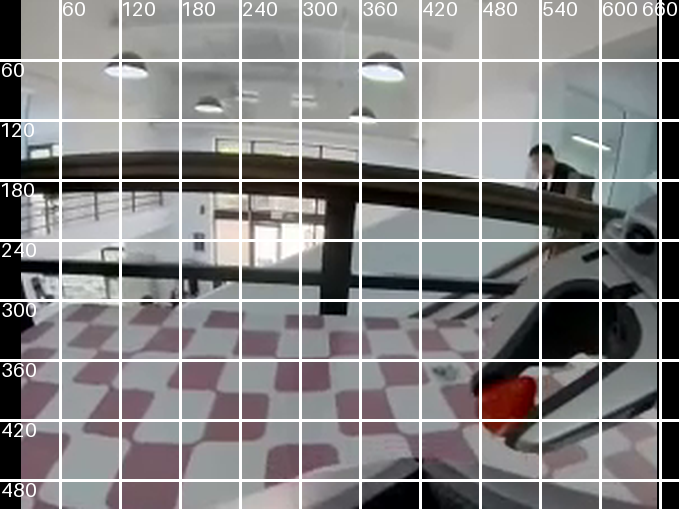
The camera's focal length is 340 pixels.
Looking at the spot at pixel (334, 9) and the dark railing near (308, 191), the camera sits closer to the dark railing near (308, 191).
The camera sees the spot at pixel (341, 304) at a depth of 70.2 centimeters.
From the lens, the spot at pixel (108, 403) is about 34.8 centimeters away.
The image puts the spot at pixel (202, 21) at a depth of 468.8 centimeters.
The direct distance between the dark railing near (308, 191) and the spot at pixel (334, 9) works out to 519.5 centimeters.
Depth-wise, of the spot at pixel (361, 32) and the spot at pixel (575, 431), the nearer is the spot at pixel (575, 431).
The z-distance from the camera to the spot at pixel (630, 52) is 160.3 centimeters.
